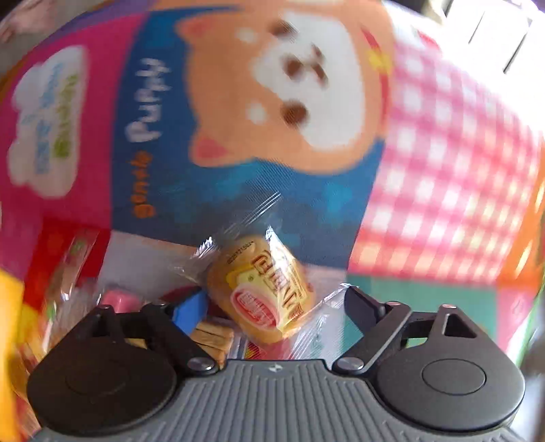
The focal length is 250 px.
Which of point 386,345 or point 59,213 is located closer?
point 386,345

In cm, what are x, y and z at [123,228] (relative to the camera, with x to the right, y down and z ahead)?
(-12.9, 0.0, 18.8)

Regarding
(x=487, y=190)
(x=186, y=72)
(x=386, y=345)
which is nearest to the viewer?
(x=386, y=345)

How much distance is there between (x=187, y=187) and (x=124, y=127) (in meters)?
0.071

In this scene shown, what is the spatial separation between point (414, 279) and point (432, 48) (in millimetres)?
208

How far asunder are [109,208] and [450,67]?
313mm

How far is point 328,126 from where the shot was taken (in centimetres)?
15.5

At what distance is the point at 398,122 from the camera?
0.151 m

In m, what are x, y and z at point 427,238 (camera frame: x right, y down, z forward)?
(0.128, 0.008, 0.186)

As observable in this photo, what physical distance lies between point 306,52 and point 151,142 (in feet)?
0.414

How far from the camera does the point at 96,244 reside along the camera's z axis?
7.20 inches

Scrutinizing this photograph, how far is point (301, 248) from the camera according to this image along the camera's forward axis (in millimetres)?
192

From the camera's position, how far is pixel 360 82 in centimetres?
14.4

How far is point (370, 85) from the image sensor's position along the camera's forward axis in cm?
14.4

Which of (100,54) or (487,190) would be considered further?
(487,190)

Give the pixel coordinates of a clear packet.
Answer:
(72, 272)

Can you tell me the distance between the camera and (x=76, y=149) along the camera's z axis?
15.9 cm

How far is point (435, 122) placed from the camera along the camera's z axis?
5.85 inches
